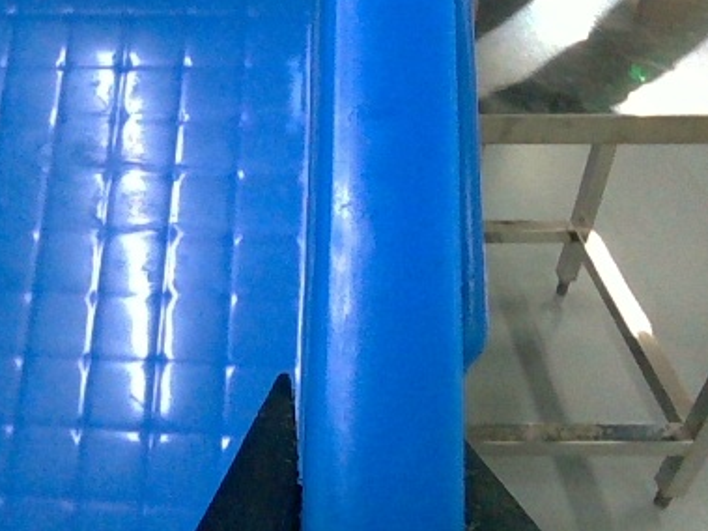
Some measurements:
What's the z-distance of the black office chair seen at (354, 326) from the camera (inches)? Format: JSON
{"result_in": null}
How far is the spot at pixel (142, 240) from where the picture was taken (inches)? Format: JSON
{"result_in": 9.3}
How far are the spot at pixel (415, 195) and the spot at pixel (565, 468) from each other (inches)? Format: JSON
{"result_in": 61.6}
